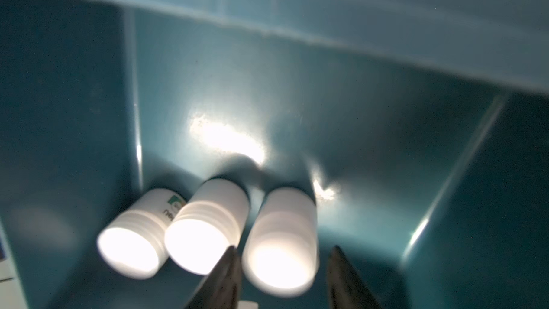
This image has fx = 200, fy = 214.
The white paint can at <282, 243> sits 9 millimetres from the gripper's fingertips.
